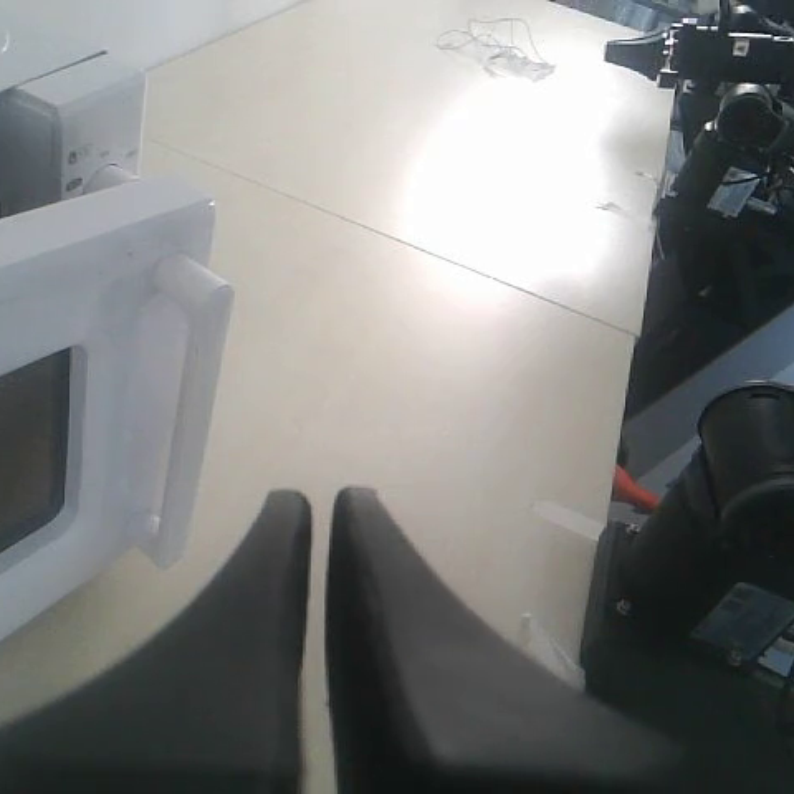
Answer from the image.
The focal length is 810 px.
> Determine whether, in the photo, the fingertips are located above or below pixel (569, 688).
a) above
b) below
a)
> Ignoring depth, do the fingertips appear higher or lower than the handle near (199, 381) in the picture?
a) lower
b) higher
a)
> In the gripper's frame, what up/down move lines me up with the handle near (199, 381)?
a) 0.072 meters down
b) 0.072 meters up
a)
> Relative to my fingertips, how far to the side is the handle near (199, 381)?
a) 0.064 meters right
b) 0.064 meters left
b)
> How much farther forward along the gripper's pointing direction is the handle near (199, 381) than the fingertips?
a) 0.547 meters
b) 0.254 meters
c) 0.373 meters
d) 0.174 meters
b)
